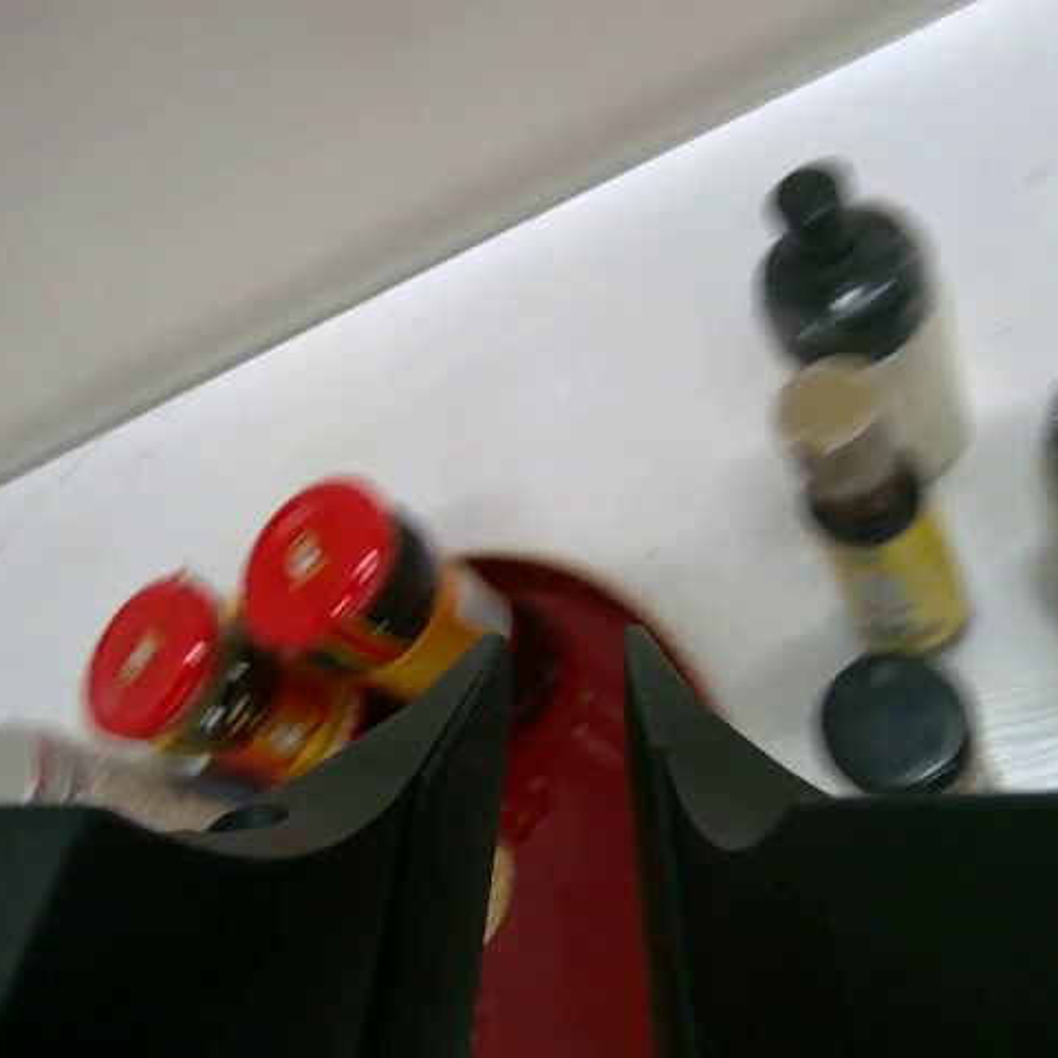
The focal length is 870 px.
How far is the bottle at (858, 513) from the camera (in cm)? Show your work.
Actual size ~ 3.2 cm
Edges: (819, 530), (923, 487)
Apparent size = sqrt((923 - 819)**2 + (530 - 487)**2) = 113 px
Depth = focal length * actual size / apparent size = 870 * 3.2 / 113 = 24.6 cm
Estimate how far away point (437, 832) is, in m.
0.09
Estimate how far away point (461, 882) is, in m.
0.10
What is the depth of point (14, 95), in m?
0.49
